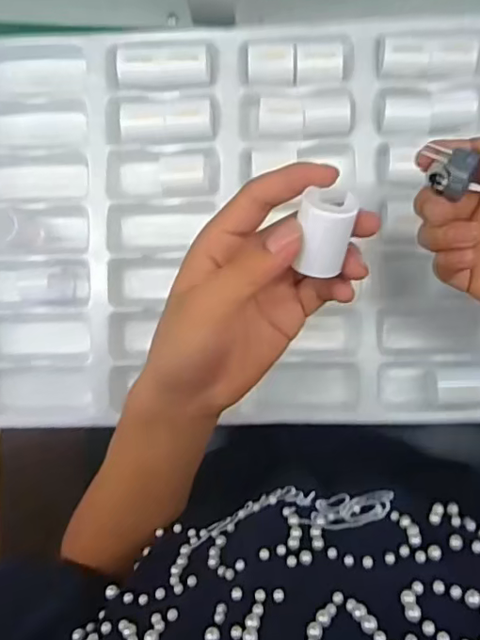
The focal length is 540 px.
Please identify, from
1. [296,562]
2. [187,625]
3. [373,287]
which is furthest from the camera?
[373,287]

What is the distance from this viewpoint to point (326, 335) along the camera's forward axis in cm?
45.1

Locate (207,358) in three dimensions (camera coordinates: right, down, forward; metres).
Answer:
(-0.017, 0.020, 0.288)

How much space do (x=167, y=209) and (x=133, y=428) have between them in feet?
0.60

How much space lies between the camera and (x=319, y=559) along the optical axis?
32.2cm

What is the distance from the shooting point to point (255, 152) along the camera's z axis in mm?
430

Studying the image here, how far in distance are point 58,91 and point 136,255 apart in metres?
0.15

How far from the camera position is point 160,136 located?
1.422 ft

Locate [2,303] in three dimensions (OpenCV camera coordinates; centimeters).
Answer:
(-20.1, -1.4, 46.4)

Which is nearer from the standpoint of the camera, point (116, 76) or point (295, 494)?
point (295, 494)

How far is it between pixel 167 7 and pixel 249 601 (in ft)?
1.47

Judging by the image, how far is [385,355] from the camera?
0.43m

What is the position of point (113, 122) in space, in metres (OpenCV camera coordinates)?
(-0.103, -0.161, 0.443)

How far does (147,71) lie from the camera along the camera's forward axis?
0.43 metres

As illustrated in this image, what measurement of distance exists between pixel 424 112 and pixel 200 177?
0.18 meters

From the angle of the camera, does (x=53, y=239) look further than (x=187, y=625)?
Yes

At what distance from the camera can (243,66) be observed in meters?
0.43

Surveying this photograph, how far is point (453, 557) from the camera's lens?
0.31m

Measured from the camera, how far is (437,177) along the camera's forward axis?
288mm

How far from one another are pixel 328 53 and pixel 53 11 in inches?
9.20

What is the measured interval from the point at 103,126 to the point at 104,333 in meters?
0.17

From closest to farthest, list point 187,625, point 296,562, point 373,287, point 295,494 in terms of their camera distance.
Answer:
point 187,625, point 296,562, point 295,494, point 373,287

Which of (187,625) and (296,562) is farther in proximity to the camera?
(296,562)
